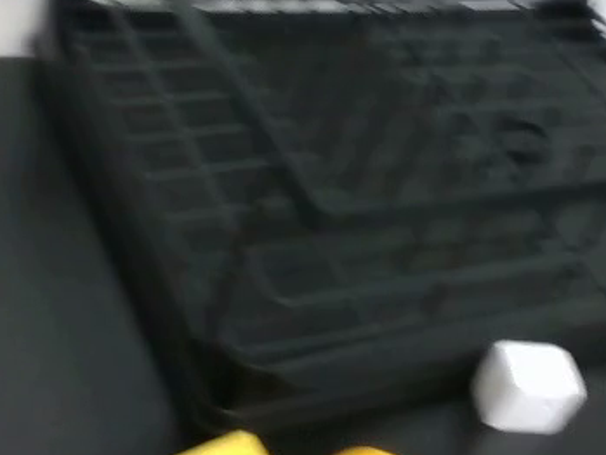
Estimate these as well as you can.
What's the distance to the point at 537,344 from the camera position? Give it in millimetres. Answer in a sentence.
The depth of the point at 537,344 is 538 mm.
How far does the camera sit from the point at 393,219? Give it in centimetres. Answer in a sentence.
Along the camera's viewing axis, the point at 393,219 is 38.4 cm out.
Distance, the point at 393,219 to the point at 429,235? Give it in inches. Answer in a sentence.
A straight line from the point at 393,219 to the point at 429,235 would be 8.3 in long.
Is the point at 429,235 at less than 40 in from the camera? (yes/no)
Yes
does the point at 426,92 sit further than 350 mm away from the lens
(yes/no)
Yes
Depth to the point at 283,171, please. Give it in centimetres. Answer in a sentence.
The z-distance from the camera to the point at 283,171 is 39.5 cm.
